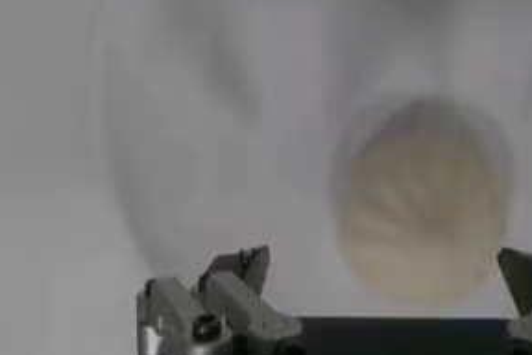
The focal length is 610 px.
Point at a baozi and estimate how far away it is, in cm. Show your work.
Position in the image: (423, 208)
Edge pixels: (358, 275), (490, 143)
Size in pixels = sqrt((490 - 358)^2 + (275 - 143)^2) = 187 px
Physical size ≈ 9.1 cm
Depth = focal length * physical size / size in pixels = 610 * 9.1 / 187 = 29.7 cm
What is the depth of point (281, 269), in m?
0.30
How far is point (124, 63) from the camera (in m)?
0.27
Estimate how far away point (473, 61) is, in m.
0.30
